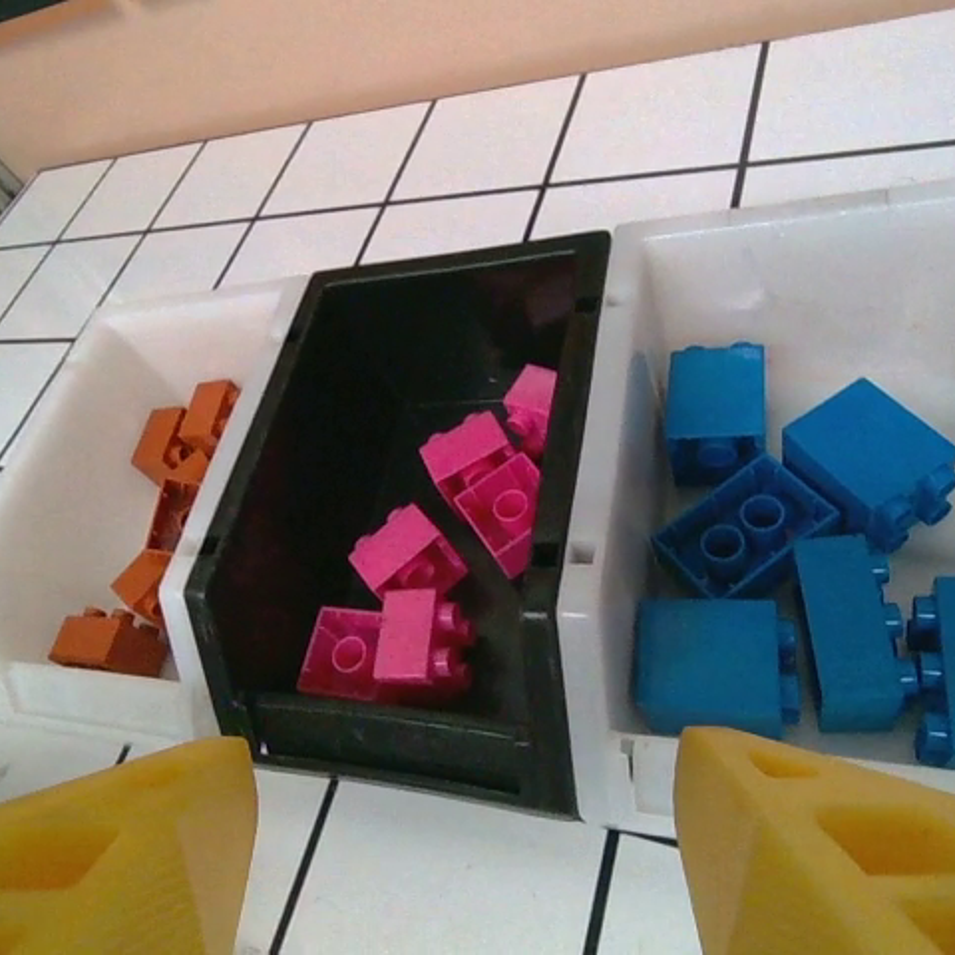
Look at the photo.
If the pink lego at (406,556) were picked up and set down at the white container at (66,518), it would have traveled across the image to the left.
Measured against the black container at (396,349), the white container at (66,518) falls to the left in the image.
The answer for where the black container at (396,349) is vertically in the image relative to the white container at (66,518) is up.
Sliding the black container at (396,349) over to the pink lego at (406,556) would move it in the image in this vertical direction: down.
